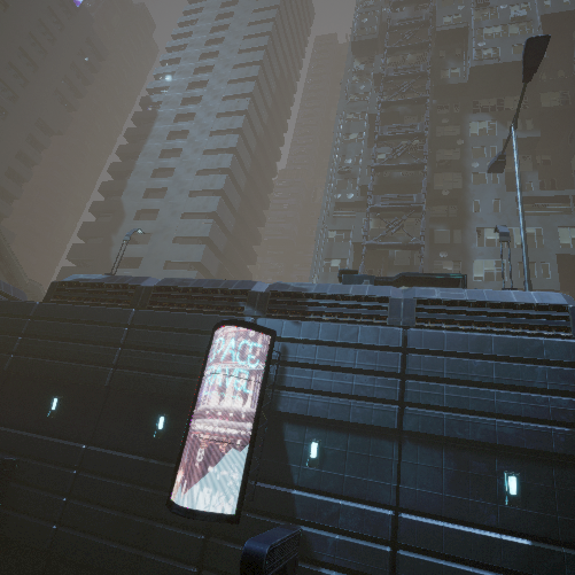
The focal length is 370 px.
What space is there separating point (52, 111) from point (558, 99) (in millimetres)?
62885

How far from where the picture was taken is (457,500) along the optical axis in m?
10.8

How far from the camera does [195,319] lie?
15.9 metres

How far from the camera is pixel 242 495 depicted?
38.8 feet

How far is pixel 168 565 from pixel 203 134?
4309 cm

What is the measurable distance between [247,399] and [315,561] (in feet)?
18.1

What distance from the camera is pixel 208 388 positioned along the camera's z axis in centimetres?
1431

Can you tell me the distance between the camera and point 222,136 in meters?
43.7

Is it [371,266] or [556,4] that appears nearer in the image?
[371,266]

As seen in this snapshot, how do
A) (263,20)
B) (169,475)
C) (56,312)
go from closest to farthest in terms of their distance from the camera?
(169,475) < (56,312) < (263,20)

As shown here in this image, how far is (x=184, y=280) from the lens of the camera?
18.1 meters

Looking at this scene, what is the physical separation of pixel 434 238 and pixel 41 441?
96.1 feet

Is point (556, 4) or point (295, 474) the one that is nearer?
point (295, 474)

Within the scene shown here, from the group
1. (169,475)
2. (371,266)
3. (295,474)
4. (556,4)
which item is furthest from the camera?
(556,4)

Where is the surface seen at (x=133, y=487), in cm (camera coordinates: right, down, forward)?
(-567, 738, 1332)

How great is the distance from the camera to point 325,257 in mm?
32500

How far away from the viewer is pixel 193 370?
14845 mm

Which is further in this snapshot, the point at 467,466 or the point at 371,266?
the point at 371,266

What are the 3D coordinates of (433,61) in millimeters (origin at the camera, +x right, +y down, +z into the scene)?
(14779, -22849, 37981)

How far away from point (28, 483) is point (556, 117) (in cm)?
4620

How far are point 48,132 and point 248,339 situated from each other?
57084 millimetres

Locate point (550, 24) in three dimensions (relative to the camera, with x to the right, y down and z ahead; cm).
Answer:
(2481, -2474, 3541)

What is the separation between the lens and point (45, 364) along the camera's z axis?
16952 millimetres
